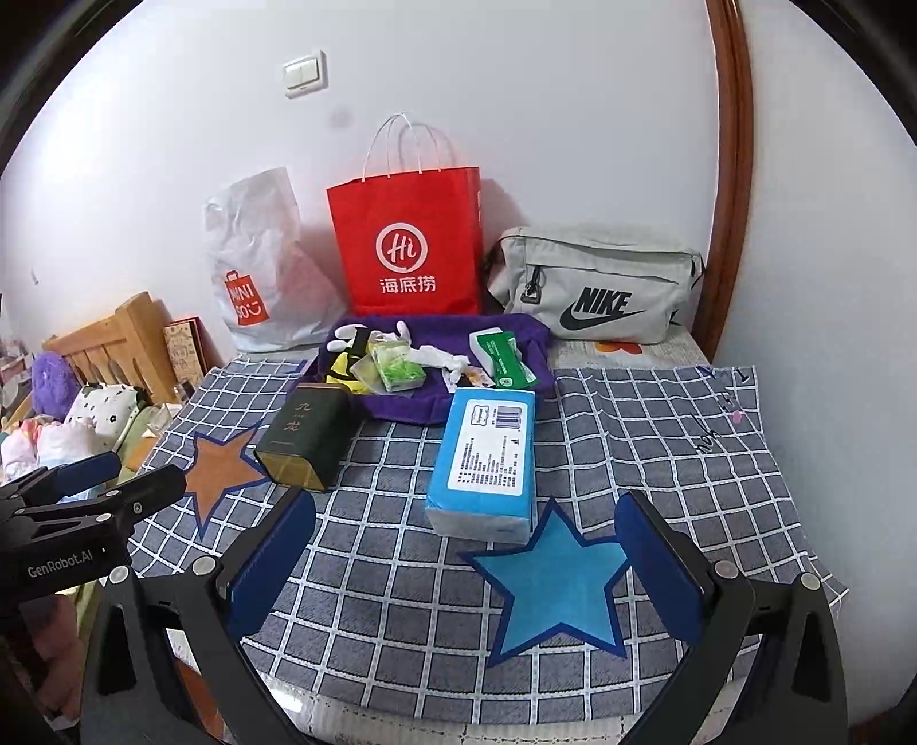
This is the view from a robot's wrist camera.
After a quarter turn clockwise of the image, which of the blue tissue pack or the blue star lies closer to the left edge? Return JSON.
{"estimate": "the blue star"}

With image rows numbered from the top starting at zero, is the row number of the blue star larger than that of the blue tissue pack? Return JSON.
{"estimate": "yes"}

